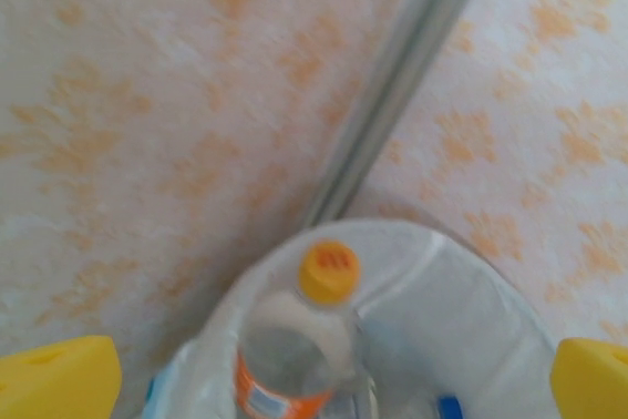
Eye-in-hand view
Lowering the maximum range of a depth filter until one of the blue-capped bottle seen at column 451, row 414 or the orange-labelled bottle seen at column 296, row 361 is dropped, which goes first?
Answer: The blue-capped bottle.
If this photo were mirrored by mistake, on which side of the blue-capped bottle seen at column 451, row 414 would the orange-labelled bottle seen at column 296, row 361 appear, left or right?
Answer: Right.
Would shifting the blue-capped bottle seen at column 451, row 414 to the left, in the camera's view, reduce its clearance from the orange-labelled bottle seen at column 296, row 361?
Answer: Yes.
